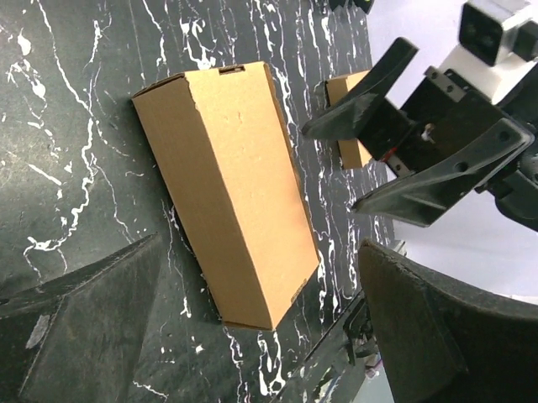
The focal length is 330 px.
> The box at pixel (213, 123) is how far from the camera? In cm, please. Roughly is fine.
Approx. 20cm
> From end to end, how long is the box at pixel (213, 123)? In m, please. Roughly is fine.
Approx. 0.18m
